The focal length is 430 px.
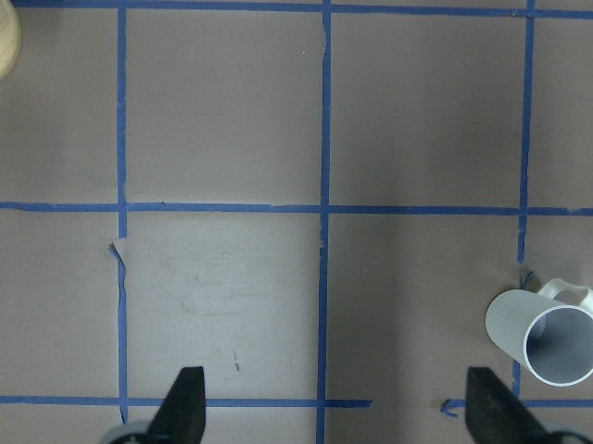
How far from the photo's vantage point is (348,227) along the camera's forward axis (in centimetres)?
51.4

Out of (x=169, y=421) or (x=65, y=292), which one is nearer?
(x=169, y=421)

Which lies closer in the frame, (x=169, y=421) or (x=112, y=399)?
(x=169, y=421)

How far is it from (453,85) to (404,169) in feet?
0.377

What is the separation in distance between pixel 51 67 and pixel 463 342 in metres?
0.589

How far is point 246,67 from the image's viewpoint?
504 mm

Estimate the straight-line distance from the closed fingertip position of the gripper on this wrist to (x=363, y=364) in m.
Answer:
0.386

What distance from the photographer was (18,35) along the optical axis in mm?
487

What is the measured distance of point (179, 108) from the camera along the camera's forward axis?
50.4 cm

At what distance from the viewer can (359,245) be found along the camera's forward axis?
516mm

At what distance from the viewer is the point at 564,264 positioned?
0.523m

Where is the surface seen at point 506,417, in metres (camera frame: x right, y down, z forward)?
(0.056, 0.053, 0.116)

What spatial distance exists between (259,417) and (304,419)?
54 mm

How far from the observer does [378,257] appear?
0.517m

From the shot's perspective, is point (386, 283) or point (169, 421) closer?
point (169, 421)

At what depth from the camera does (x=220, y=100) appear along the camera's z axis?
50.5 centimetres

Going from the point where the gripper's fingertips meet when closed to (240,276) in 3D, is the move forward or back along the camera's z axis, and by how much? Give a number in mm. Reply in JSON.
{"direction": "forward", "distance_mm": 354}

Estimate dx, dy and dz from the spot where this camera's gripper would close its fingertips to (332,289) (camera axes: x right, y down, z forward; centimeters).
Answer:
(2.8, 2.3, 35.7)

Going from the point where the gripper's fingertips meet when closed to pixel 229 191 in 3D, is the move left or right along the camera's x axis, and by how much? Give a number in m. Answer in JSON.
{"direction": "left", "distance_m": 0.095}

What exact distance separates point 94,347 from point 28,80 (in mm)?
325

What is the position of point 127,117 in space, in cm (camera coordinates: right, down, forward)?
(-20.1, -12.4, 50.3)

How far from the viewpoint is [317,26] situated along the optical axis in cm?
50.3

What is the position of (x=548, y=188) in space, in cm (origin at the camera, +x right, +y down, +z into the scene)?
(30.2, -4.3, 51.8)

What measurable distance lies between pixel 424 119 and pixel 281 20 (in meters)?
0.205

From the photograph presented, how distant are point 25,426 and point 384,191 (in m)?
0.518
